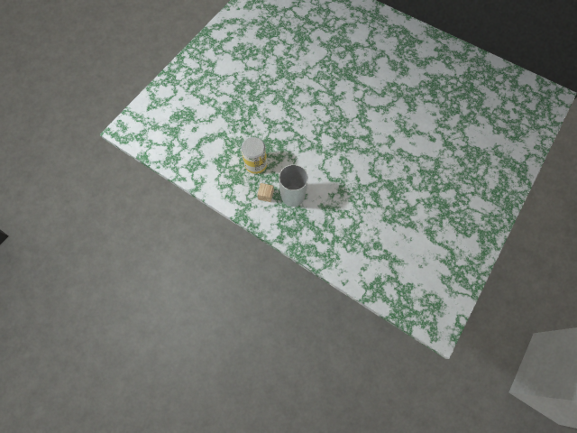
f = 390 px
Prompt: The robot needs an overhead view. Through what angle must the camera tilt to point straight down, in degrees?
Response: 21 degrees

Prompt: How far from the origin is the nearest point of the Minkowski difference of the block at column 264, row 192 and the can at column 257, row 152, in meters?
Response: 0.05 m

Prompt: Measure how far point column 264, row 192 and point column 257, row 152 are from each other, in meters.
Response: 0.12 m

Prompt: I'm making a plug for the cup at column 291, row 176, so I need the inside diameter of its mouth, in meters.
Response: 0.08 m

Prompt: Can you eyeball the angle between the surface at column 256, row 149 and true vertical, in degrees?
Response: 89 degrees

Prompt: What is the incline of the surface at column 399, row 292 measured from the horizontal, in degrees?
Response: 0 degrees

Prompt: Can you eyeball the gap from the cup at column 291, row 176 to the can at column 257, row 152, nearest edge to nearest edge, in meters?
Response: 0.09 m

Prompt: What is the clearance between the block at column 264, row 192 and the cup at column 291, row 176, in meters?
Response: 0.02 m

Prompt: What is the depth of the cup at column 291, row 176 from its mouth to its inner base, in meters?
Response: 0.13 m

